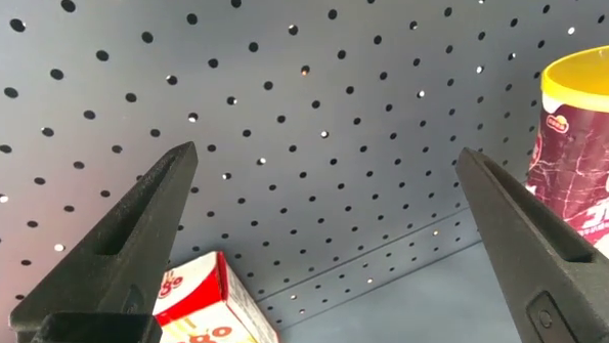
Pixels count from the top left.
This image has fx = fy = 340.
Prompt: Quick one: depth of point x=254, y=79? Measure in cm.
Response: 20.1 centimeters

Prompt: Estimate the distance that separates point x=605, y=75 and point x=591, y=43. Measure in cm.
Response: 13.4 centimeters

Prompt: Give me the depth of point x=582, y=89. Measure in cm.
Response: 17.9 centimeters

Prompt: How far back from the lens is point x=605, y=75? Measure in cm.
Response: 18.3 centimeters

Prompt: In terms of depth, which comes first from the camera: point x=3, y=211 or point x=591, y=43?
Response: point x=3, y=211

Prompt: What's the 3D distance point x=3, y=211 to point x=582, y=89? Measure in cm.
Response: 32.7 centimeters

